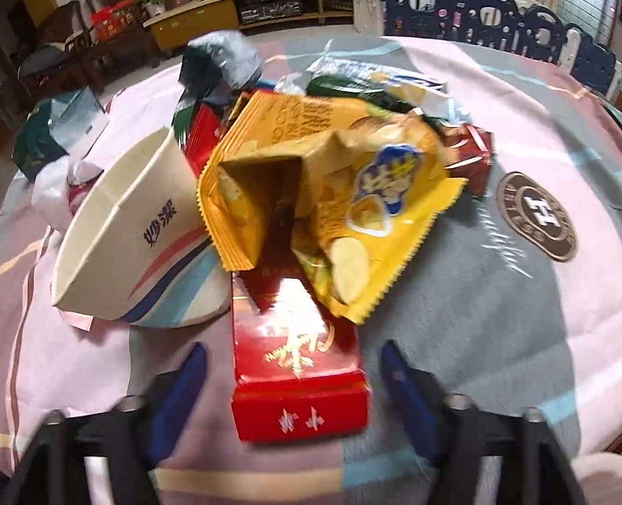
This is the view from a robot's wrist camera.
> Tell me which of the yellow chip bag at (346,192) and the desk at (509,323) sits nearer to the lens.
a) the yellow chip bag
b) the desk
a
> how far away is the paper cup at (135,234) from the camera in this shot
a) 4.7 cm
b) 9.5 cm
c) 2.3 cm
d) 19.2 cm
b
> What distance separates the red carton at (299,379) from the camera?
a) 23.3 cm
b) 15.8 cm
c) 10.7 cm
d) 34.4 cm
c
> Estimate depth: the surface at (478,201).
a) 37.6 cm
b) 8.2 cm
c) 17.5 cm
c
